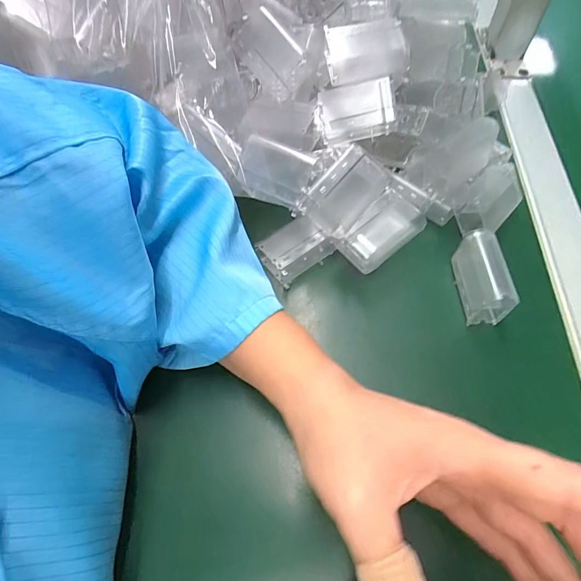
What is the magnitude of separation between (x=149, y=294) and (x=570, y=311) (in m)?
0.289

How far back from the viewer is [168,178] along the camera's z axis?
0.807 ft

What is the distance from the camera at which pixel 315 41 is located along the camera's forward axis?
29.5 centimetres

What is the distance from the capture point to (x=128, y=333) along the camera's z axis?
19.3 centimetres

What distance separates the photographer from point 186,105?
276 mm

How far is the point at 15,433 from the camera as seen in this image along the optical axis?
0.163 metres

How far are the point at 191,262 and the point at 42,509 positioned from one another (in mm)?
140

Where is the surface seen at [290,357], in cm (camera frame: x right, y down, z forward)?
(0.0, 3.5, 19.9)

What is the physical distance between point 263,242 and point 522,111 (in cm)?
31.8

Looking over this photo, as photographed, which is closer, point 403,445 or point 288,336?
point 403,445

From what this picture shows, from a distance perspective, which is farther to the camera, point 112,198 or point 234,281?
point 234,281

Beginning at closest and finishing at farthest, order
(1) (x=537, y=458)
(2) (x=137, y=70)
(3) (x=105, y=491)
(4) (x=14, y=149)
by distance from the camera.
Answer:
(1) (x=537, y=458) < (4) (x=14, y=149) < (3) (x=105, y=491) < (2) (x=137, y=70)

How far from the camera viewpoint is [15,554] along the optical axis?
0.156 meters

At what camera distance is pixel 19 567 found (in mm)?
156

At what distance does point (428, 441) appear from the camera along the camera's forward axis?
150 millimetres

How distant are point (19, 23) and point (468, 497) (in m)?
0.440

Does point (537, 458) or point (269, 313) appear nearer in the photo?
point (537, 458)

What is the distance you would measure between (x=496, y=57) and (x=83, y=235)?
0.474 m

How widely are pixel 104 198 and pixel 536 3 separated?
1.525 ft

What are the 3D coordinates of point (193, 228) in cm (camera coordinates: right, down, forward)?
(-6.3, -4.0, 24.4)

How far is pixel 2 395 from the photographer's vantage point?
163 millimetres

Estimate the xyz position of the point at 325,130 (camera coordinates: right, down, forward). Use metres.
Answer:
(0.027, -0.124, 0.293)

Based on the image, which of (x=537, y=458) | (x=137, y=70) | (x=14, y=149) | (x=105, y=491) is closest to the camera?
(x=537, y=458)
